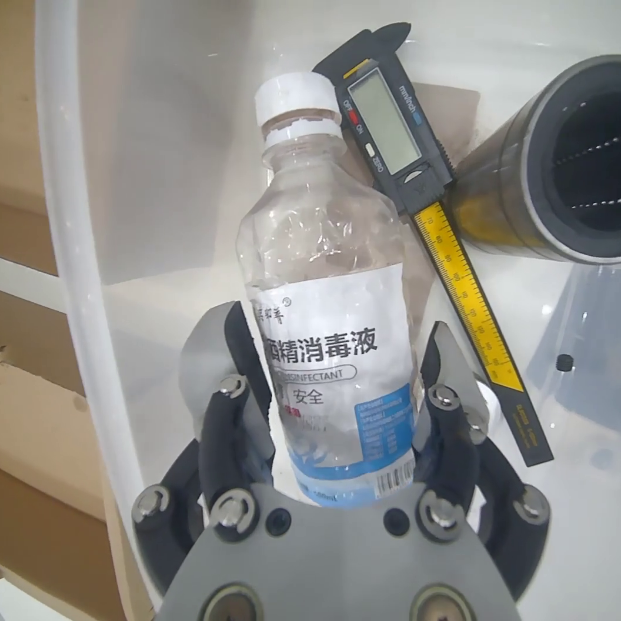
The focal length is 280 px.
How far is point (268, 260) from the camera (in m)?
0.09
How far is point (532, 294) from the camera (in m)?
0.14
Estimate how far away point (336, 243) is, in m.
0.09
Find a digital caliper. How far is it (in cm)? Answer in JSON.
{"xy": [413, 193], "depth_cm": 12.1}
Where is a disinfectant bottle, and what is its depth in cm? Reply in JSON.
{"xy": [319, 234], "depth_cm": 8.6}
